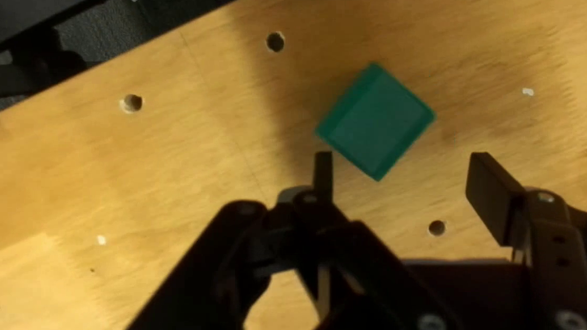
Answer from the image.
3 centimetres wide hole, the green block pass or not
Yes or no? No
